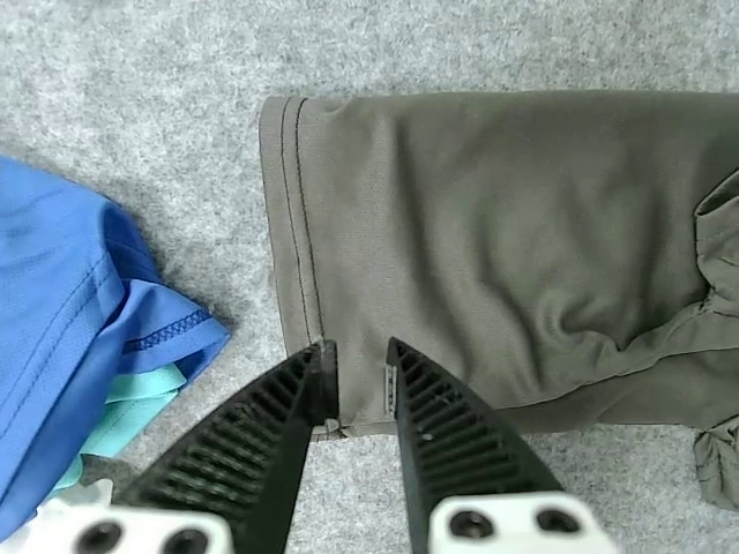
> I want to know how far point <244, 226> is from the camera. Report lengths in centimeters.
25.0 cm
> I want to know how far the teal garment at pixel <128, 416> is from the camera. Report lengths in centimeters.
24.5 cm
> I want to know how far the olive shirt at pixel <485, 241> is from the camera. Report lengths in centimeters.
24.8 cm
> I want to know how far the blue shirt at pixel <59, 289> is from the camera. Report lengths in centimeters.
21.1 cm
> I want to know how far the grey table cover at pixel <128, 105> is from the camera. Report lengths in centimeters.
23.9 cm
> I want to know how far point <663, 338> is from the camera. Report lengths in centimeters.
25.6 cm
